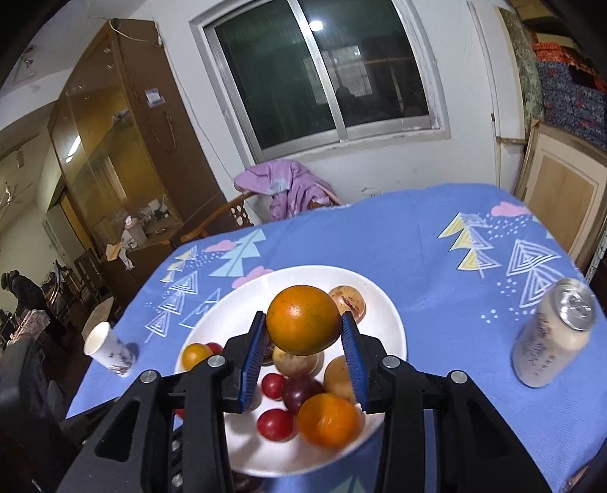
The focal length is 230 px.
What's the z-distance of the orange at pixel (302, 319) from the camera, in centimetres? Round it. about 10 cm
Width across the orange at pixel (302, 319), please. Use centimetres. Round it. about 4 cm
